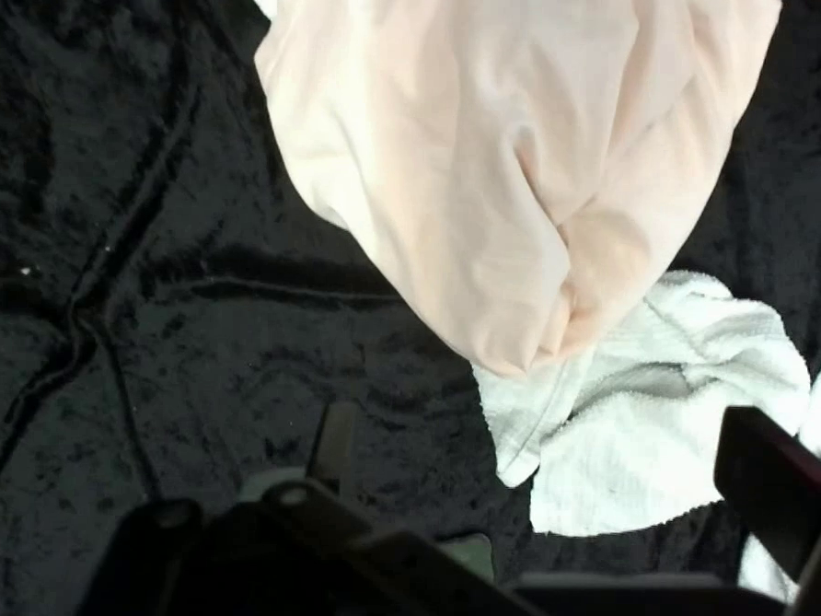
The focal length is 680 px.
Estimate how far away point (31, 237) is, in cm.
41.1
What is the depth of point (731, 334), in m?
0.40
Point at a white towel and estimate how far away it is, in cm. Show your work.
Pixel: (607, 417)
Edge pixels: (503, 480), (788, 338)
Size in the image = sqrt((788 - 503)**2 + (480 - 338)**2) = 318 px
True size ~ 18.7 cm
Depth = focal length * true size / size in the image = 680 * 18.7 / 318 = 40.0 cm
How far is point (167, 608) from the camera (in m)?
0.09
